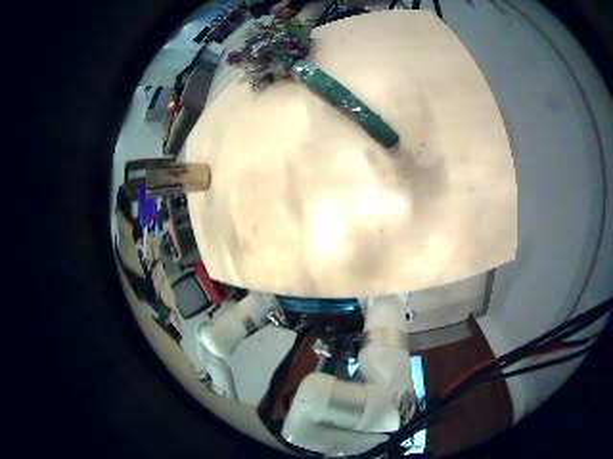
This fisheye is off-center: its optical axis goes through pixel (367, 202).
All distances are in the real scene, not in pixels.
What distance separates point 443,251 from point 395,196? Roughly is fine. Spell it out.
one hundred fifty-one millimetres
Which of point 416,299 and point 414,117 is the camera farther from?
point 416,299
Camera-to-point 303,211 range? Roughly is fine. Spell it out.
two hundred ninety-three millimetres
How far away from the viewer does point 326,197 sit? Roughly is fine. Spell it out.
two hundred eighty-two millimetres
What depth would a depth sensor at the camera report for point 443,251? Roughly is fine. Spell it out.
two hundred sixty-two millimetres
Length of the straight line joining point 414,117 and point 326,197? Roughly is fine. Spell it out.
two hundred thirty-three millimetres
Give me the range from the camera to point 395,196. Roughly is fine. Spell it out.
two hundred sixty-three millimetres
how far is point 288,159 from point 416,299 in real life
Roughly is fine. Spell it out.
one thousand two hundred ninety millimetres
